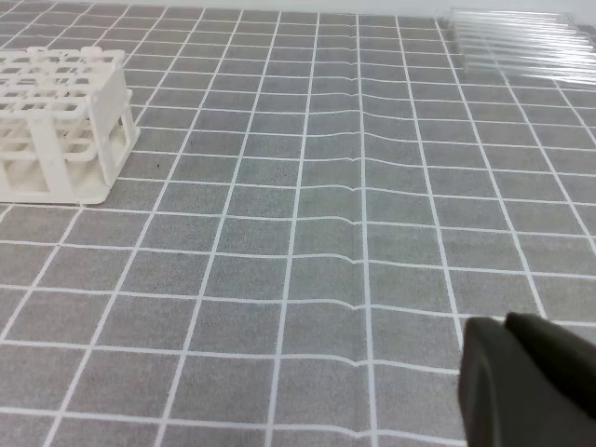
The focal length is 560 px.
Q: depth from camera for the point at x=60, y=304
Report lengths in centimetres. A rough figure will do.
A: I'd estimate 31 cm.
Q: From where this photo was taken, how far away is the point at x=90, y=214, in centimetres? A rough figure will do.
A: It's 37 cm away.
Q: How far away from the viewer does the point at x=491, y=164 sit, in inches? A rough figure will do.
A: The point at x=491, y=164 sits about 17 in away.
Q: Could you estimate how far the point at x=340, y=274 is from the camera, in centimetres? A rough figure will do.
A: It's 33 cm away.
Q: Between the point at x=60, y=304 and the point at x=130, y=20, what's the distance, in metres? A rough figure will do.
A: It comes to 0.46 m.
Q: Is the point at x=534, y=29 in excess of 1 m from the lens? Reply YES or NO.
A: NO.
